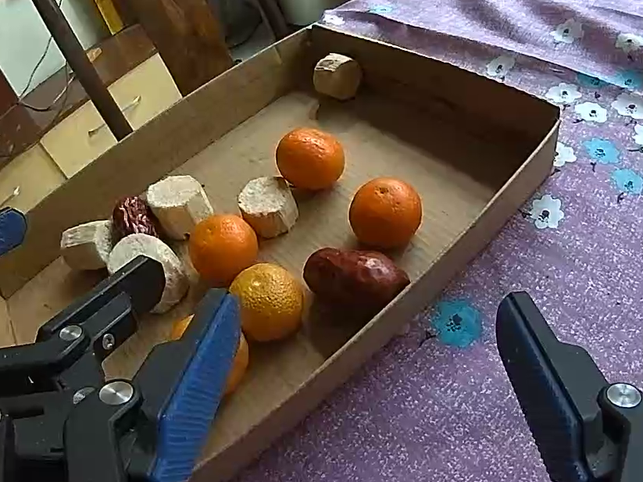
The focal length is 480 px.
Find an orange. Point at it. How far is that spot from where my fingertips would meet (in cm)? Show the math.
Where the fingertips would meet: at (370, 304), depth ≈ 12.9 cm
Orange: at (384, 212), depth ≈ 21.5 cm
Ahead = object depth − fingertip depth = 21.5 − 12.9 = 8.6 cm
Right of the fingertips ≈ 0.7 cm
Down from the fingertips ≈ -1.8 cm
Distance = √(ahead² + right² + down²) = √(8.6² + 0.7² + (-1.8)²) = 8.8 cm
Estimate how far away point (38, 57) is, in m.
1.656
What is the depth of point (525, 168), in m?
0.204
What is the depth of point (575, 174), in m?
0.241
